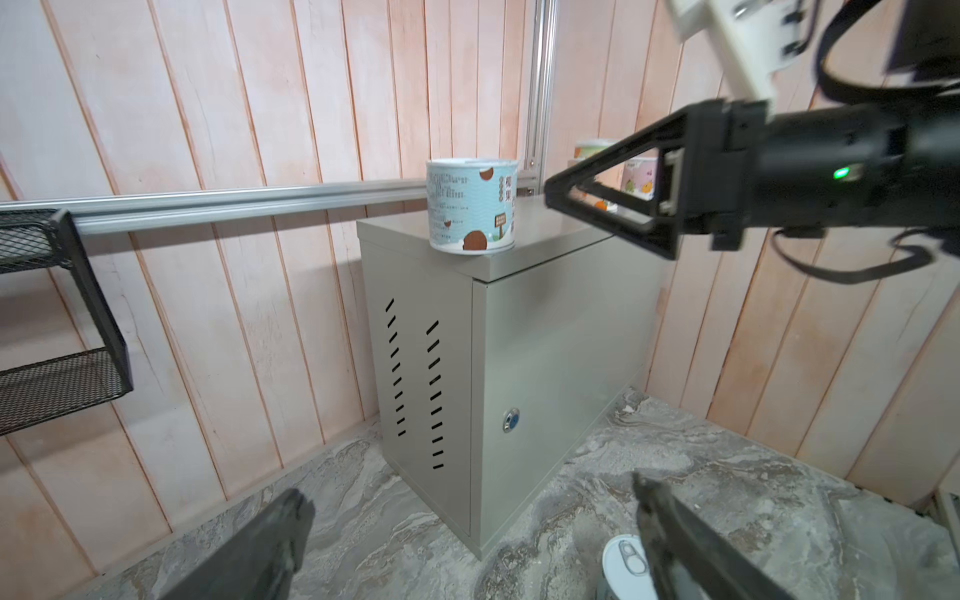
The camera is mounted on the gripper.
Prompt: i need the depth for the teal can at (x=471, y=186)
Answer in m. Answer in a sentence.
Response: The z-distance from the camera to the teal can at (x=471, y=186) is 0.245 m.

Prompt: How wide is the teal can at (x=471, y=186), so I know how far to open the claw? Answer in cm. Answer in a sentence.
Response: In reality, the teal can at (x=471, y=186) is 6.9 cm wide.

